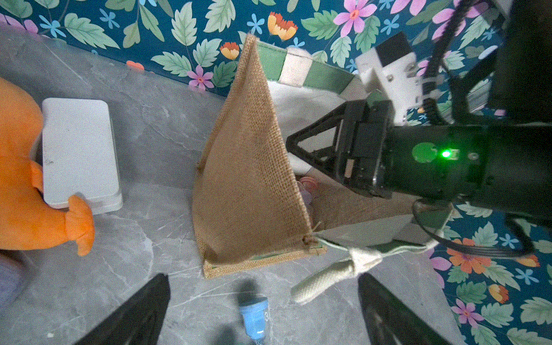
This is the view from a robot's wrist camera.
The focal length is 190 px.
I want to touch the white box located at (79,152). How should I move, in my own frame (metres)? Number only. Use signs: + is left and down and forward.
0.229, -0.004, 0.159
